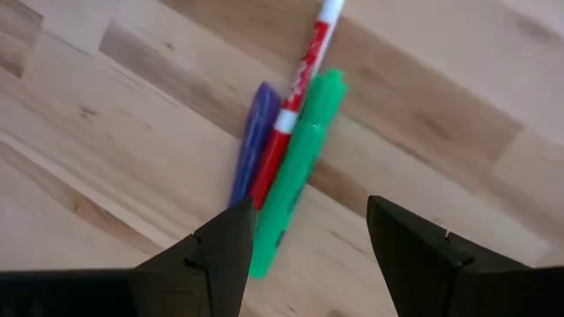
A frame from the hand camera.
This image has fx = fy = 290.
Depth-wise, of the point at (26, 47) and the point at (394, 43), the nearer is the point at (394, 43).
The point at (411, 105) and the point at (471, 50) are 0.039 m apart.
The distance between the lens and the point at (471, 50) is 0.144 m.
From where the picture was taken, the point at (424, 114) is about 0.151 m away.
In this image, the depth of the point at (408, 215) is roughly 0.086 m.
